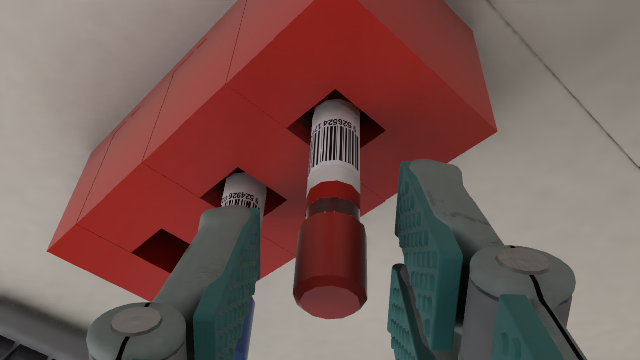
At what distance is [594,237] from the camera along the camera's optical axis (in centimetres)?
26.8

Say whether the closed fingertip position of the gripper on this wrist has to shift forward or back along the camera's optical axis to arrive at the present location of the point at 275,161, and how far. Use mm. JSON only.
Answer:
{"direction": "forward", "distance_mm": 45}

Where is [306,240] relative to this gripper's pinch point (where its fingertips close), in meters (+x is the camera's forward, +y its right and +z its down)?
(0.002, -0.004, -0.009)

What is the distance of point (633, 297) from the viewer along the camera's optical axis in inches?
11.75

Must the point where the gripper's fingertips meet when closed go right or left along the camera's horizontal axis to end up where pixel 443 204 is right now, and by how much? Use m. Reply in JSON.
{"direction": "right", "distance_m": 0.021}

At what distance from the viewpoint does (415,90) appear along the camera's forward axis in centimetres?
15.4

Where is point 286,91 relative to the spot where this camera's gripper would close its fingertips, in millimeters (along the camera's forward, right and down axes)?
(27, -10, -44)

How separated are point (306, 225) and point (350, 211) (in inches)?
0.42

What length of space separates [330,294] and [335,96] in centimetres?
6.2

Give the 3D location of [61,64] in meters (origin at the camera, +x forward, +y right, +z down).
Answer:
(0.214, -0.091, -0.041)

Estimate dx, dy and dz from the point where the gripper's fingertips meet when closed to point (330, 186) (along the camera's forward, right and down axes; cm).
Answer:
(1.1, 0.1, -2.0)

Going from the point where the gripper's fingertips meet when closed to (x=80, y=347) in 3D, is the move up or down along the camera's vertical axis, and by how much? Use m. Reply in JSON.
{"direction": "down", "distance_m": 0.072}

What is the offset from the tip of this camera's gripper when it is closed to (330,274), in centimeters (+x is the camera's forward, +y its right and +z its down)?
(-0.8, 0.1, -0.3)

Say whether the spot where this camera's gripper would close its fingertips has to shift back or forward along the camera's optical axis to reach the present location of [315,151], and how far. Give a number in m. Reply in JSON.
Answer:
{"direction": "forward", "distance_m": 0.023}

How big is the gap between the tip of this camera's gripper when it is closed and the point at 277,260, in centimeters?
8.0

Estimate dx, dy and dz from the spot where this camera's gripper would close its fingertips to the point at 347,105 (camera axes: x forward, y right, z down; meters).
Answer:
(0.034, 0.006, -0.041)

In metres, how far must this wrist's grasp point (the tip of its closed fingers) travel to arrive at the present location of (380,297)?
0.185

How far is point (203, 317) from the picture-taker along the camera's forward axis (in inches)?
3.88

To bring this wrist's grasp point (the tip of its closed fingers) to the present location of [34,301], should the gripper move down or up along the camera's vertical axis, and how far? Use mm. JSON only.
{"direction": "down", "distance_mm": 43}
